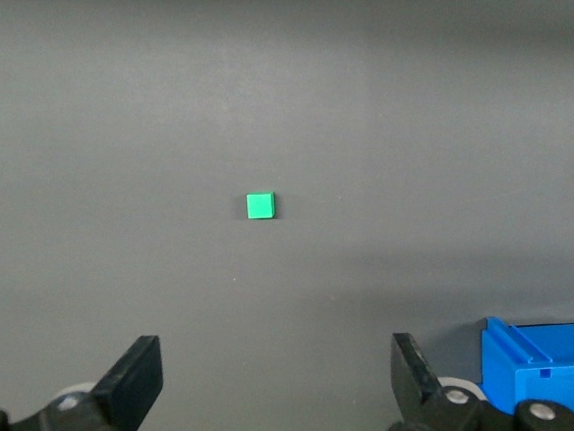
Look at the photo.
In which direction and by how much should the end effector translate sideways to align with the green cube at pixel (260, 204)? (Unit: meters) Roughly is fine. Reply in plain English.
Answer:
0.05 meters left, roughly.
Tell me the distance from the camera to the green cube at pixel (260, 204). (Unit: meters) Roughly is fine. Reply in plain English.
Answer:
0.58 meters.
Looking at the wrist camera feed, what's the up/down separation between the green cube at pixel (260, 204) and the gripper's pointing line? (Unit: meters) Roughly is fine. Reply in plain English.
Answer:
Jog 0.04 meters up.
